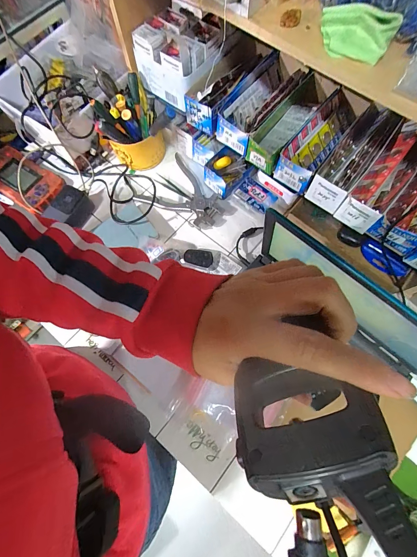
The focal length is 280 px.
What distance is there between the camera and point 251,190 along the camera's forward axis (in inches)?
22.64

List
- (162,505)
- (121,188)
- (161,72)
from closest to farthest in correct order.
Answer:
(162,505) < (161,72) < (121,188)

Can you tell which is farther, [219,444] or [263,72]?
[263,72]

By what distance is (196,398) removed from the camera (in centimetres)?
46.0

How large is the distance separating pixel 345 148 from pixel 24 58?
64.0cm

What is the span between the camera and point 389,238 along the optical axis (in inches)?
17.06

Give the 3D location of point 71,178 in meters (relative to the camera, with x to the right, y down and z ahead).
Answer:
(-0.307, -0.223, 0.627)

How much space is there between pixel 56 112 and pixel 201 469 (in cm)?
68.0

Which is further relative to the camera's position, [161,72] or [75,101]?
[75,101]

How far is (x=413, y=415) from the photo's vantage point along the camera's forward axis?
445mm

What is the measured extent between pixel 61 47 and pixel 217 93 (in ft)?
1.189

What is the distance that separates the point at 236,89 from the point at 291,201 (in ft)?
0.750

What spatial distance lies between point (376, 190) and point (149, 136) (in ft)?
1.386

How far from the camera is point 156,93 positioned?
0.533 metres

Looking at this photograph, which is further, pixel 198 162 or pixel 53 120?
pixel 198 162

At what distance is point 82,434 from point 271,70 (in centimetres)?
62.8

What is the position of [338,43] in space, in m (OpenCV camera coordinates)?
(0.147, -0.265, 0.314)

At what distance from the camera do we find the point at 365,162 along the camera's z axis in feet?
1.427

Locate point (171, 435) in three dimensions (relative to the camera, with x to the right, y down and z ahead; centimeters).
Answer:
(-6.1, 25.9, 46.2)

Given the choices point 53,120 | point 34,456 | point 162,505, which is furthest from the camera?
point 53,120

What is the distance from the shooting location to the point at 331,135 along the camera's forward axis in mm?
487

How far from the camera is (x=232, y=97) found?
0.502 m

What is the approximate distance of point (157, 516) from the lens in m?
0.403
